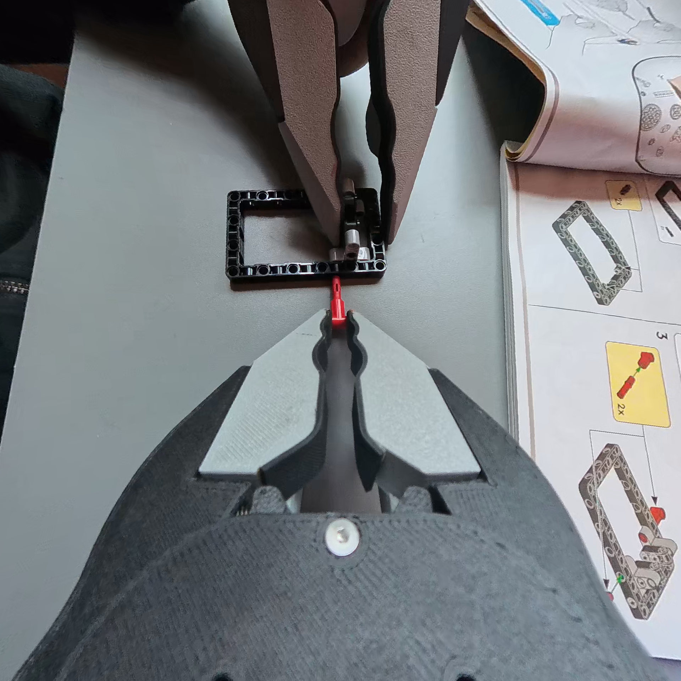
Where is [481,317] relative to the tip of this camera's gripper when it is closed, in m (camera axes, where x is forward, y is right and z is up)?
(0.009, 0.080, -0.001)

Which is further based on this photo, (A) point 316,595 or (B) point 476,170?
(B) point 476,170

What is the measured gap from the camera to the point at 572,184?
184 millimetres

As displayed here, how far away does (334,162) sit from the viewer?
13.4 centimetres

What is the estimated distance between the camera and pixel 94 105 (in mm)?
186

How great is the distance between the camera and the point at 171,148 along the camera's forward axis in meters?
0.181

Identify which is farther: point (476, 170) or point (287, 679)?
point (476, 170)

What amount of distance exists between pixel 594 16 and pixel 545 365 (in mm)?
264

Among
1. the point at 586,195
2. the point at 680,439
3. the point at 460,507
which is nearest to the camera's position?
the point at 460,507

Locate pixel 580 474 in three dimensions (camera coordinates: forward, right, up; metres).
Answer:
(0.139, 0.117, -0.065)

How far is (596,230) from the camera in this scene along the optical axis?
176mm

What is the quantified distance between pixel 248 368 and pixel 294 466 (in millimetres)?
40

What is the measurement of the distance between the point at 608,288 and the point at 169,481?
227mm

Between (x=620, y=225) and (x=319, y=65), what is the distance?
7.72 inches

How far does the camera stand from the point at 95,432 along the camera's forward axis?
5.37 inches

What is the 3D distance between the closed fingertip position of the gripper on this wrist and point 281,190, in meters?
0.085

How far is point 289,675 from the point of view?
36 millimetres

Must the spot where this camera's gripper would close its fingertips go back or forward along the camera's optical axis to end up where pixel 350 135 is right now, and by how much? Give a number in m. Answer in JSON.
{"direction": "forward", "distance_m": 0.038}

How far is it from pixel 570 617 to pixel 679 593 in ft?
0.536

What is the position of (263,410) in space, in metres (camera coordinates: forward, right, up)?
(0.079, -0.022, -0.019)

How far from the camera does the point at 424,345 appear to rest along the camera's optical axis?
0.156m

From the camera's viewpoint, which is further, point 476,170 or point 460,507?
point 476,170

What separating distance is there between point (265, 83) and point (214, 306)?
102 millimetres

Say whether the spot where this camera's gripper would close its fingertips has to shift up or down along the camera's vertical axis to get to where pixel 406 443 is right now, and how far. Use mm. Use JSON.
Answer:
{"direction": "down", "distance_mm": 40}

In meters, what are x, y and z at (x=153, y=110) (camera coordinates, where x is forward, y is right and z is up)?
(0.188, -0.123, 0.151)

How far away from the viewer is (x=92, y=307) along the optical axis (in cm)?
15.2

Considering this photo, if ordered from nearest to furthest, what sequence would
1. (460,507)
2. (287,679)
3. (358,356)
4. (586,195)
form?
(287,679)
(460,507)
(358,356)
(586,195)
